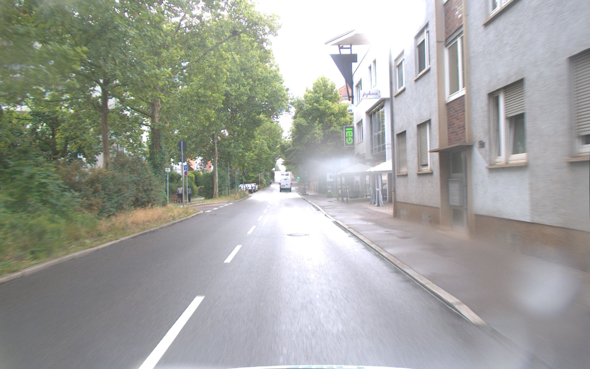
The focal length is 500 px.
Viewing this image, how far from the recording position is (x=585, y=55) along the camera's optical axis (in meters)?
7.74

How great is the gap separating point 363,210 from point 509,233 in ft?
51.3

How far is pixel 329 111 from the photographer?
202 feet

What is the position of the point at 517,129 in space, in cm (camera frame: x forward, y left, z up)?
(1042, -457, 104)

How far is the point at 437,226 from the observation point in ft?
50.5

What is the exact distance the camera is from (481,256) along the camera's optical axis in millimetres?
9522

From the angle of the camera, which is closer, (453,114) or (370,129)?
(453,114)

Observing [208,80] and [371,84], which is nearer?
[208,80]

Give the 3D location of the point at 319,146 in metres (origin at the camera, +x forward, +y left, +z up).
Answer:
(61.45, -2.43, 4.15)

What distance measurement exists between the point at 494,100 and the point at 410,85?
23.8ft

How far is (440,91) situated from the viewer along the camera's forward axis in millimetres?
14436

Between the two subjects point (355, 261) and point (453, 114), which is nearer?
point (355, 261)

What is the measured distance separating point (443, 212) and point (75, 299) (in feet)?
34.9

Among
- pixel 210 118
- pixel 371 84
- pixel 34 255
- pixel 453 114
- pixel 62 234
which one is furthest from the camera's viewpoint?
pixel 371 84

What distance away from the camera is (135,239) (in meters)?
13.9

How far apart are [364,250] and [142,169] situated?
37.4ft

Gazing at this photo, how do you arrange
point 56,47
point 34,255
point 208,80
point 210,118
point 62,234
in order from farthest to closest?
point 210,118, point 208,80, point 62,234, point 56,47, point 34,255

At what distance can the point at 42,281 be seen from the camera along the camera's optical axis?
798cm

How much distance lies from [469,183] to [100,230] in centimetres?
982

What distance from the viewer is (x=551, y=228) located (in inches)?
344

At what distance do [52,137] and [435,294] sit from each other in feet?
81.9

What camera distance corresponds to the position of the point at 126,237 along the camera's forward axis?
13695 millimetres

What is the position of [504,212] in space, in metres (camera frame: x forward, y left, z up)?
(10.58, -4.36, -0.62)
